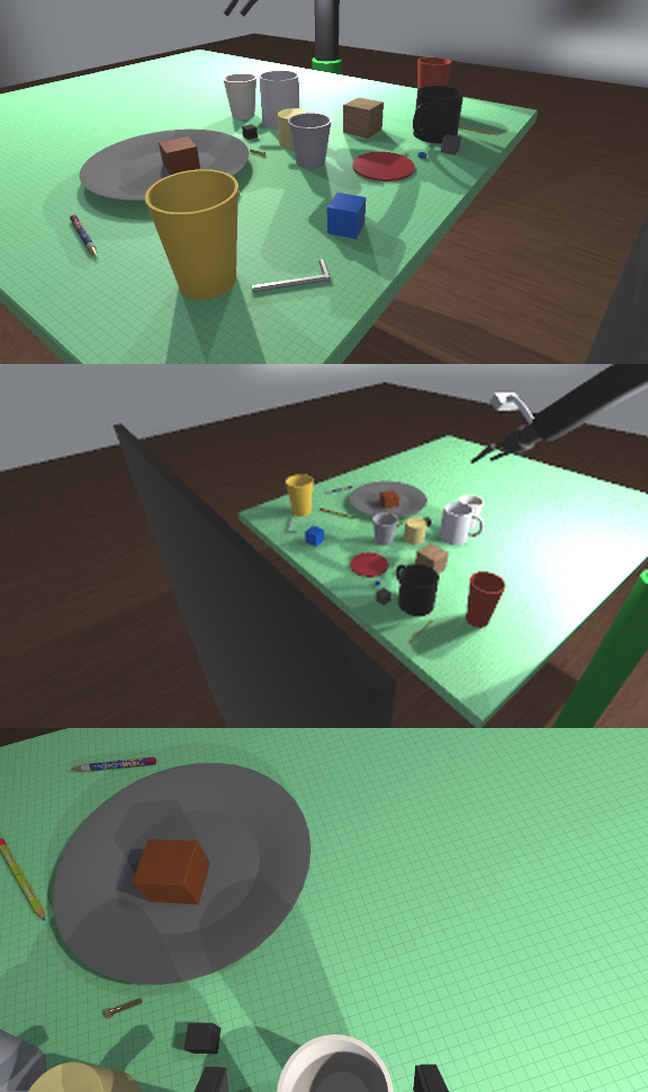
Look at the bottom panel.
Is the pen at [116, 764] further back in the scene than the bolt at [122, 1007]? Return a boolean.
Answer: True
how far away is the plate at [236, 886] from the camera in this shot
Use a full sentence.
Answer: From where the picture was taken, the plate at [236, 886] is about 41.4 cm away.
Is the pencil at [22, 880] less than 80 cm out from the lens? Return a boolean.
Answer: True
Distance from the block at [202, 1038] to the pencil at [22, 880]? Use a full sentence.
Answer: The pencil at [22, 880] and the block at [202, 1038] are 27.9 cm apart.
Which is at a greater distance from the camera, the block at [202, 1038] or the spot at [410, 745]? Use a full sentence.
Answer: Comparing the spot at [410, 745] and the block at [202, 1038], the more distant object is the spot at [410, 745].
